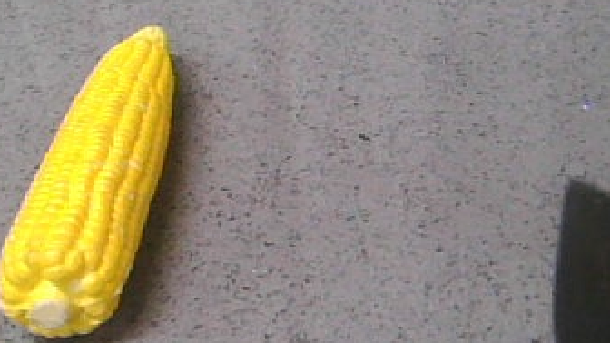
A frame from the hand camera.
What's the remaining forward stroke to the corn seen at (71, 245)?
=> Close to 17.5 centimetres.
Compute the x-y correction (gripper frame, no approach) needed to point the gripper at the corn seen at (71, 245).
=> Move the gripper 7.2 centimetres to the left and 10.9 centimetres down.
